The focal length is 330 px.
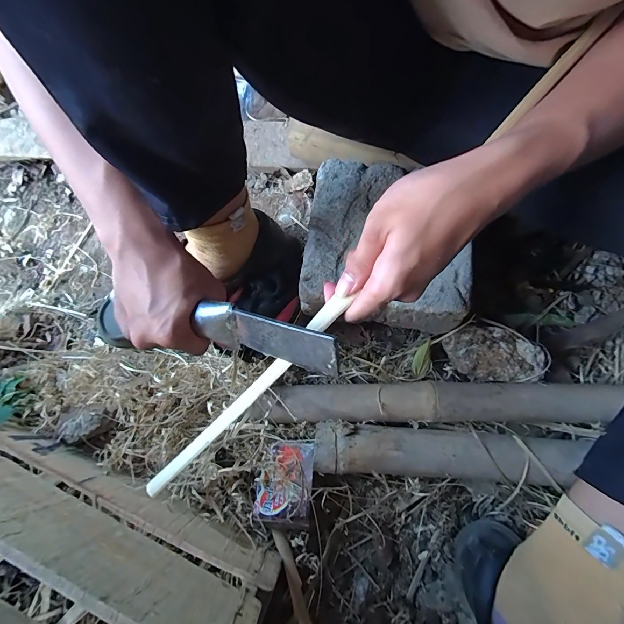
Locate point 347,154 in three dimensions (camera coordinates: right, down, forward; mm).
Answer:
(48, -217, 459)

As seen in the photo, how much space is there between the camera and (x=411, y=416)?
1.299 feet

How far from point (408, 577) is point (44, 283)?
65.1 cm

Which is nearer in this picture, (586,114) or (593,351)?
(586,114)

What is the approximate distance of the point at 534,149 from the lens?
0.195m

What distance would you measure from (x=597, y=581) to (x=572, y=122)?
14.30 inches

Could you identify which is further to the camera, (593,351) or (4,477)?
(593,351)

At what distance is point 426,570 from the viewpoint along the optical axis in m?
0.398

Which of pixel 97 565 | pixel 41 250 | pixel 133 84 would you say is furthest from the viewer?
pixel 41 250

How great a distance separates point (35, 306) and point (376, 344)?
50.8cm

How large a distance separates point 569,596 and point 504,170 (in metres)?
0.367

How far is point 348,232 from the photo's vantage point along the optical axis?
0.399m

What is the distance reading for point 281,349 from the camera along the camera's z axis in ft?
0.827

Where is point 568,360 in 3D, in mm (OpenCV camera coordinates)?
(342, 65, 446)

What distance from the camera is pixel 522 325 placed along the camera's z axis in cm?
45.5

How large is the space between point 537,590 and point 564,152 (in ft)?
1.248

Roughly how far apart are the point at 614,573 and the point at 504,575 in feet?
0.302

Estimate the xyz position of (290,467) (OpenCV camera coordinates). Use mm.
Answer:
(-25, 184, 394)

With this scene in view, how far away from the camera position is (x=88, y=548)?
9.61 inches

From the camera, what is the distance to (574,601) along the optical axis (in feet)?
0.954

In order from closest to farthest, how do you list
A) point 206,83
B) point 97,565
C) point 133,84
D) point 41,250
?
point 133,84, point 206,83, point 97,565, point 41,250

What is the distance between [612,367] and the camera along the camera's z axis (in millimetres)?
428

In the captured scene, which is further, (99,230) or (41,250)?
(41,250)
